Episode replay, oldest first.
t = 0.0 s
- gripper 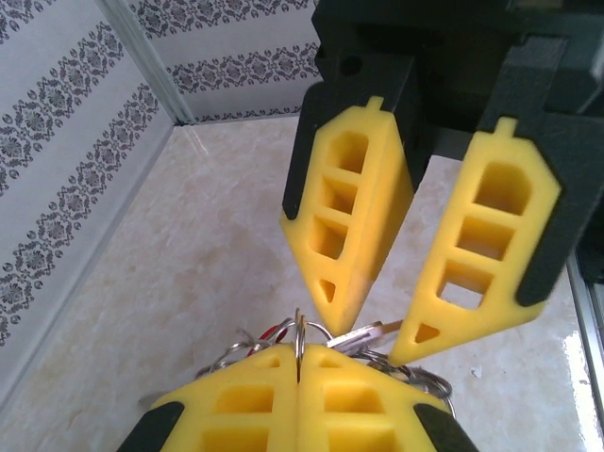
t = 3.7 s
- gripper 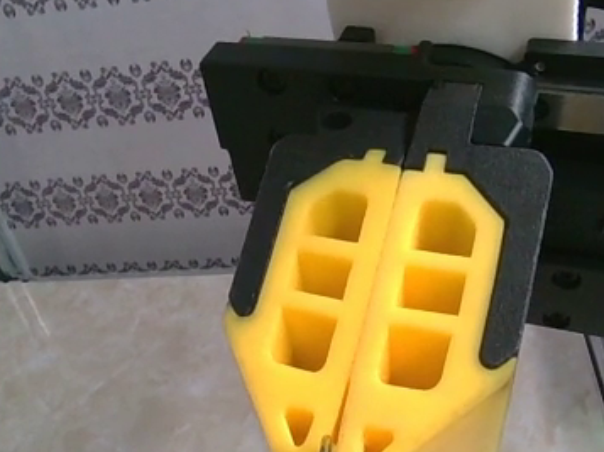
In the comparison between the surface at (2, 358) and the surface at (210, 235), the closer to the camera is the surface at (2, 358).
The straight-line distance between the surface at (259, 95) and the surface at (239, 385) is 53 cm.
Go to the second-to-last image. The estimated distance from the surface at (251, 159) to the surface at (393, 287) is 37 cm.
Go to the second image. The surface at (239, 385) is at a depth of 65 cm.
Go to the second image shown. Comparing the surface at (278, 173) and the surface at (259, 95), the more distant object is the surface at (259, 95).
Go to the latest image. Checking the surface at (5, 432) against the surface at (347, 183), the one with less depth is the surface at (347, 183).
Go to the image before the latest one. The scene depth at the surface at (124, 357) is 52 cm.
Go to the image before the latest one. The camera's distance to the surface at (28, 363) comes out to 56 cm.
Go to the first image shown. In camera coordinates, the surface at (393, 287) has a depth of 47 cm.
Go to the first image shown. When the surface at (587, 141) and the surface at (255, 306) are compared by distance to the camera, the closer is the surface at (587, 141).
